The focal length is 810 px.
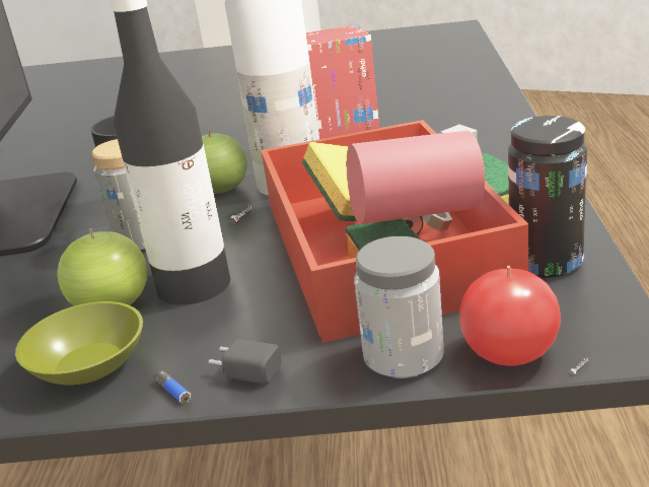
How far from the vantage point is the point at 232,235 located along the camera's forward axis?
94.0 centimetres

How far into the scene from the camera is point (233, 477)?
1.719 m

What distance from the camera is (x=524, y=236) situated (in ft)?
2.392

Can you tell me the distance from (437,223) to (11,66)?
692mm

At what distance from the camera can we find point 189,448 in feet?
5.955

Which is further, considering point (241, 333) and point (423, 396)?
point (241, 333)

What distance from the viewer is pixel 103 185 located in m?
0.891

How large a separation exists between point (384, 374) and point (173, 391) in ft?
0.576

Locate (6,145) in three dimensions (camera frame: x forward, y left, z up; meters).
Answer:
(1.310, 0.500, 0.154)

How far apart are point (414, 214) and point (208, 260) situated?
0.208 metres

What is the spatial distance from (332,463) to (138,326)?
3.497ft

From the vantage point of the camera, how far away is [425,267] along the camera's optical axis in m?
0.630

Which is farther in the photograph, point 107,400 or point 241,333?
point 241,333

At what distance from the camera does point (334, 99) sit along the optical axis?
1066 mm

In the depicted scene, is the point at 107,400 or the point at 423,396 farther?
the point at 107,400

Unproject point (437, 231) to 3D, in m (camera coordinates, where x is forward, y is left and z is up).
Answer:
(0.883, -0.123, 0.013)

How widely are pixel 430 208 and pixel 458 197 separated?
0.093 feet

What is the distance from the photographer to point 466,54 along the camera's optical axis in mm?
1466

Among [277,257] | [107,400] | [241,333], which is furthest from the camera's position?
[277,257]

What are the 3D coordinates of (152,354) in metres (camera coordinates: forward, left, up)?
(0.750, 0.156, -0.101)

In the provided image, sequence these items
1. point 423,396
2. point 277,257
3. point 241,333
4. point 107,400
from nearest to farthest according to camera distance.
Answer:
point 423,396, point 107,400, point 241,333, point 277,257

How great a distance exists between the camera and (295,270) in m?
0.842

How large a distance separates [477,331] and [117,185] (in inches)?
17.37
